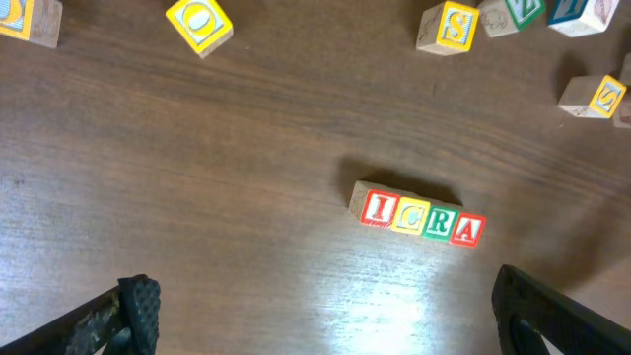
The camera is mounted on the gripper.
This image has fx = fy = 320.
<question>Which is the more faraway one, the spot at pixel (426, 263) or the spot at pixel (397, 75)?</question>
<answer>The spot at pixel (426, 263)</answer>
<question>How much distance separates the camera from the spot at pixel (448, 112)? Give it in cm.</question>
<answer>About 29.3cm</answer>
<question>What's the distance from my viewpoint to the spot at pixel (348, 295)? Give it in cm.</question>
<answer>About 31.4cm</answer>
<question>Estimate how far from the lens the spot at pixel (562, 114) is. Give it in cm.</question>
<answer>About 32.2cm</answer>
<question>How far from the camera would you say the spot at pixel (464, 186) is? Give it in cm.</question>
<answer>About 31.4cm</answer>
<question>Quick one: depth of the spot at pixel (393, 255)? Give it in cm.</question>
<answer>About 31.5cm</answer>
